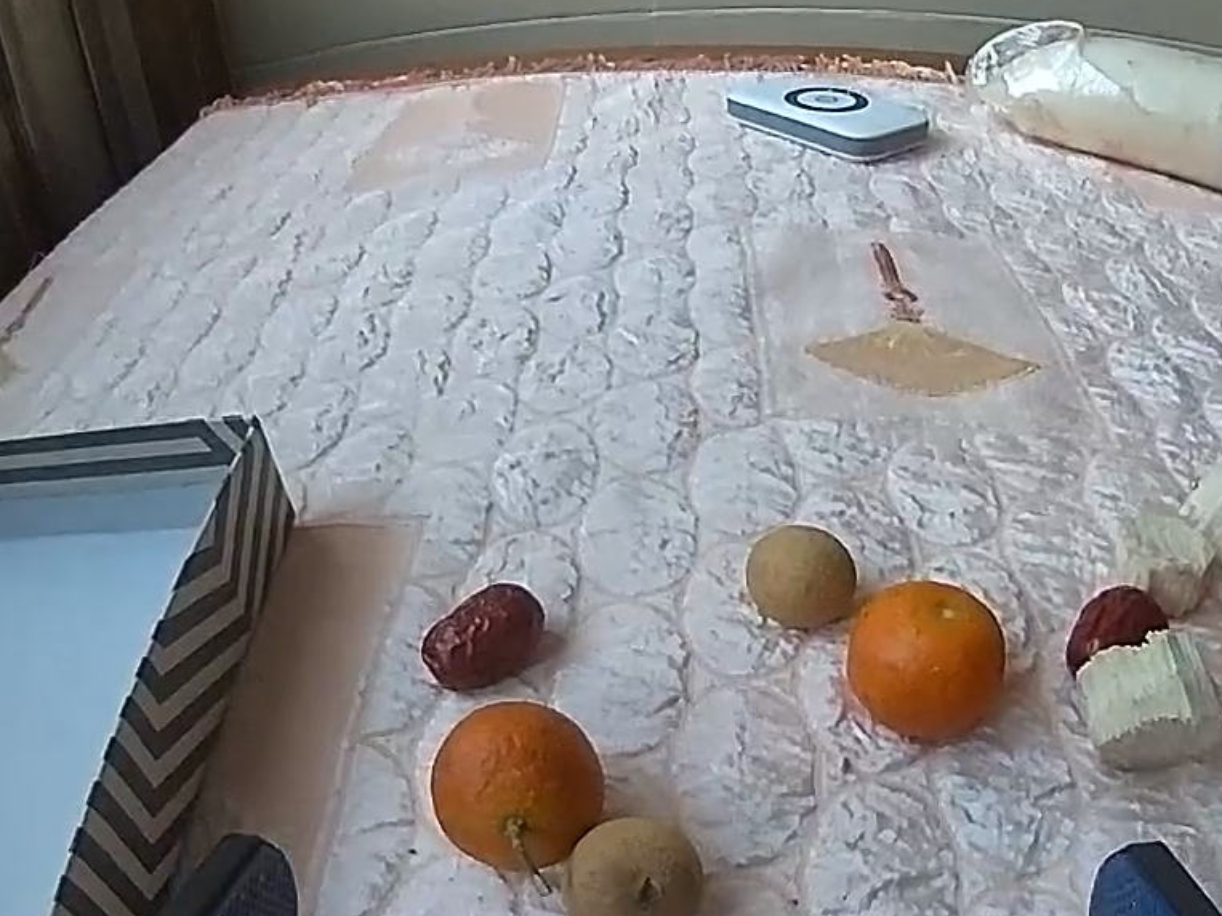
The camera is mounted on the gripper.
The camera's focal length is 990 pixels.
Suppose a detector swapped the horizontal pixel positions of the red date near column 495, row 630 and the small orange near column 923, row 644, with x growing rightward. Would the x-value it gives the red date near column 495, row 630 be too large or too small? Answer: too large
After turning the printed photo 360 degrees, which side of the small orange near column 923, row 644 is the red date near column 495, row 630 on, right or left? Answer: left
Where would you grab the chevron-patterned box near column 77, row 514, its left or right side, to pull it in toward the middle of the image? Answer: right
